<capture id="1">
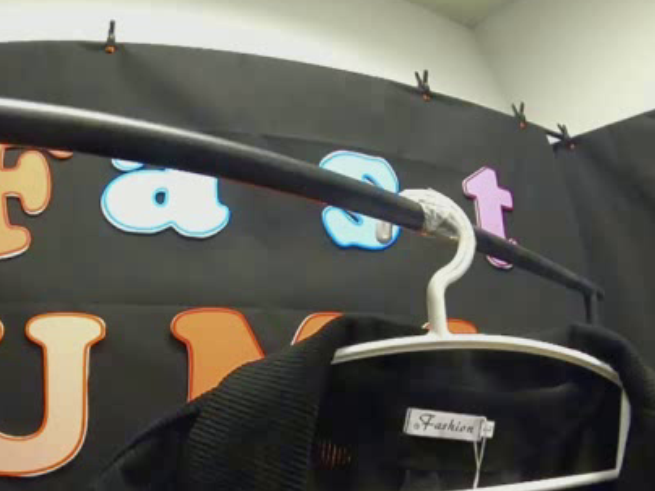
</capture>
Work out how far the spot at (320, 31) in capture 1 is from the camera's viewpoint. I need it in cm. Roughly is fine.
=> 190
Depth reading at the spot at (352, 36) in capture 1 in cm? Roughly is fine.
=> 203
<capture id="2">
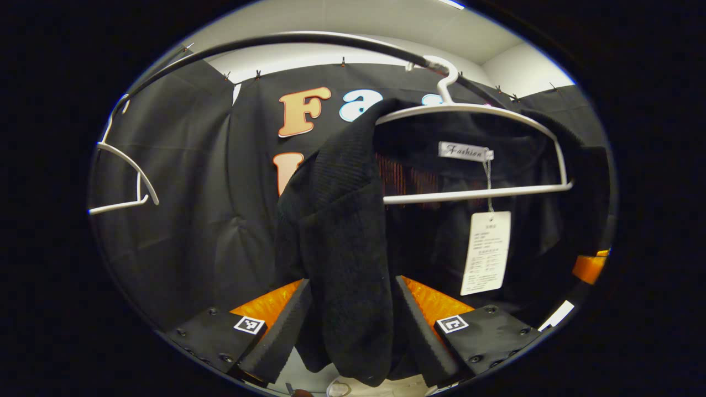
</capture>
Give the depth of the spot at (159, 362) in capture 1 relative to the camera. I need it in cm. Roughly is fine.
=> 86
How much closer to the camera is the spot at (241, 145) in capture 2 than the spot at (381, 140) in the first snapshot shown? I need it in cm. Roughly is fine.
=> 51
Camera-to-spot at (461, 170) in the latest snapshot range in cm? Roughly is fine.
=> 14
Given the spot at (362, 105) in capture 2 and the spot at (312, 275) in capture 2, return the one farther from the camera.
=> spot at (362, 105) in capture 2
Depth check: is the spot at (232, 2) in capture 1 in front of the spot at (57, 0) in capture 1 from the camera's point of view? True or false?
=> false
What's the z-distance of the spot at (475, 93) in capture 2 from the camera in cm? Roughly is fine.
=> 82
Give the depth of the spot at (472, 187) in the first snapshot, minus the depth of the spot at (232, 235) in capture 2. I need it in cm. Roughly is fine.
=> 66
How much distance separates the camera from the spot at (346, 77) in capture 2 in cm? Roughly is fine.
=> 85
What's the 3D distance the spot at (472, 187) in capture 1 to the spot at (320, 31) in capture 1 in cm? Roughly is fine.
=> 97
